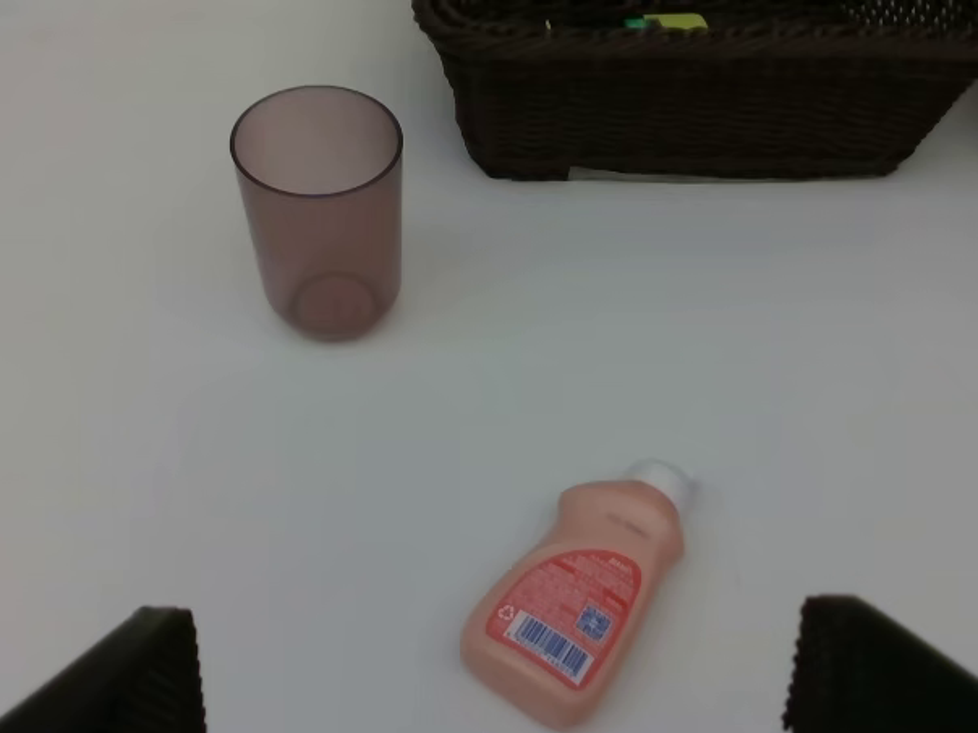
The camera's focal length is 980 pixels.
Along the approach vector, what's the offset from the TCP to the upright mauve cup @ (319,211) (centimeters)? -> 28cm
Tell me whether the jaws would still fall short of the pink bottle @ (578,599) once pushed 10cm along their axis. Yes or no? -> Yes
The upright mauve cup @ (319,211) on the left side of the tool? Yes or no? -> Yes
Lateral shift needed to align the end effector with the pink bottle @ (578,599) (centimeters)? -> Right by 4cm
